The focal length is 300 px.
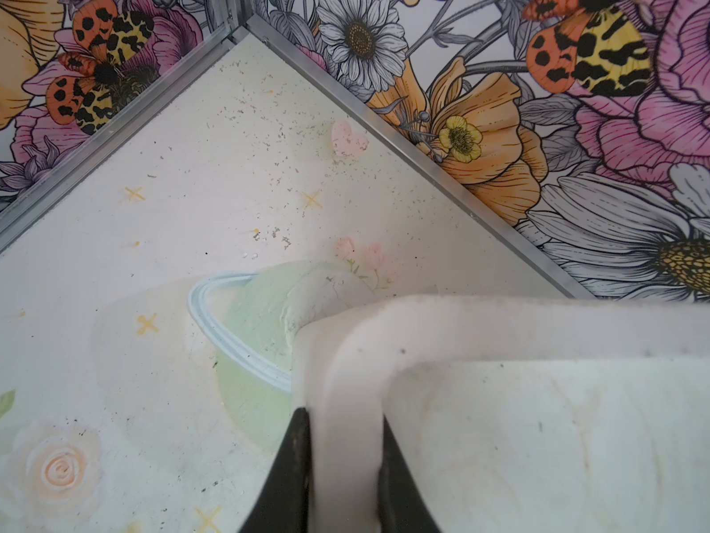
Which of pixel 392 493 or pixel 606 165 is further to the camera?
pixel 606 165

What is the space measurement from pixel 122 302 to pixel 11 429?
0.133 metres

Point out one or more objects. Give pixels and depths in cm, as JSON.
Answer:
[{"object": "chest", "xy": [571, 438], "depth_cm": 12.4}]

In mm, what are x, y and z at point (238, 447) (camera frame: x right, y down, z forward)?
(-116, 167, 295)

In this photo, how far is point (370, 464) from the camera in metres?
0.067

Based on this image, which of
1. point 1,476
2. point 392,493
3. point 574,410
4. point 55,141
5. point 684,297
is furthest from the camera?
point 684,297

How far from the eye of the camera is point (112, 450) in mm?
275

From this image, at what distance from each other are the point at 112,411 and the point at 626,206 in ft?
1.781

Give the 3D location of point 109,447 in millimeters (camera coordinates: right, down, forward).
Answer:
(-230, 158, 274)

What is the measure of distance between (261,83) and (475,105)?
0.876ft

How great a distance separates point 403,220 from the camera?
38.1cm

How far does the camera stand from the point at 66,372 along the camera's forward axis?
0.278 m

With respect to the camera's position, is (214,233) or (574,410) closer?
(574,410)

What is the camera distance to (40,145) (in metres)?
0.297

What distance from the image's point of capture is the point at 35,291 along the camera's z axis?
287mm

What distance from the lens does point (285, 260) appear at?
1.115 feet

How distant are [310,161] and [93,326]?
0.936 ft

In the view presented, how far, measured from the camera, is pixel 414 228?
382 millimetres
